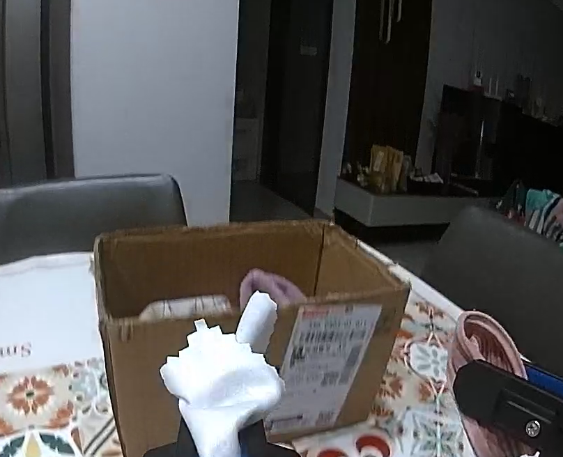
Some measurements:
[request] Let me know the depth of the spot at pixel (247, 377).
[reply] about 4.2 inches
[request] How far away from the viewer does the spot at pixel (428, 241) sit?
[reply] about 113.4 inches
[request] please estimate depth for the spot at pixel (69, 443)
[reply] about 12.0 inches
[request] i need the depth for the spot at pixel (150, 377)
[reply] about 10.2 inches
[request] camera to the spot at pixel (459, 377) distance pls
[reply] about 5.2 inches
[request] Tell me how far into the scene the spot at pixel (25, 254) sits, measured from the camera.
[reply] about 25.0 inches
